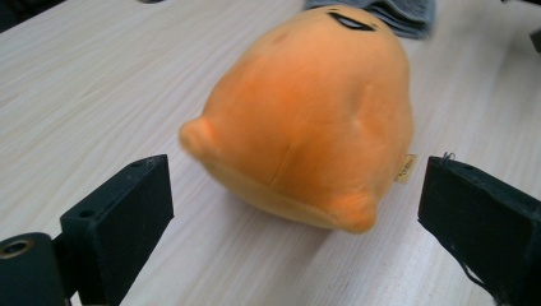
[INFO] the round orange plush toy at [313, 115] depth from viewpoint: 0.13 metres
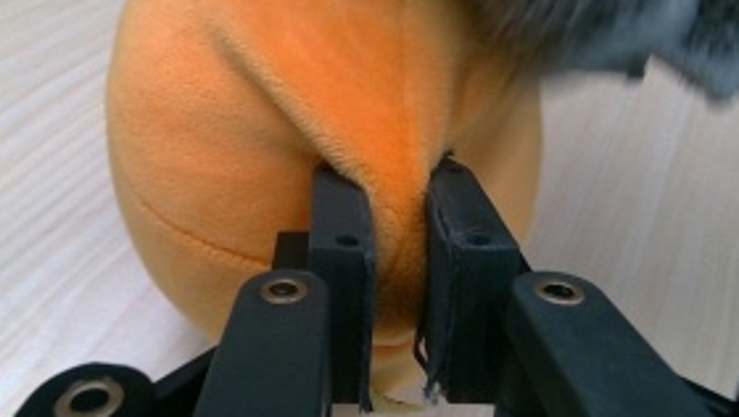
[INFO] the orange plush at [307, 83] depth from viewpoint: 0.09 metres
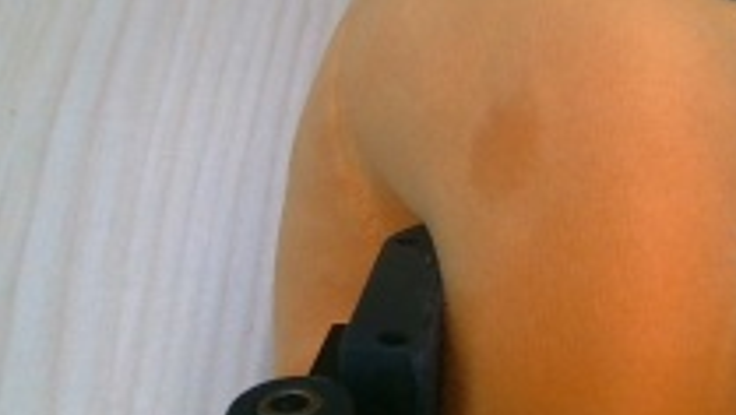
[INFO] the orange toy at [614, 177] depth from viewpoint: 0.08 metres
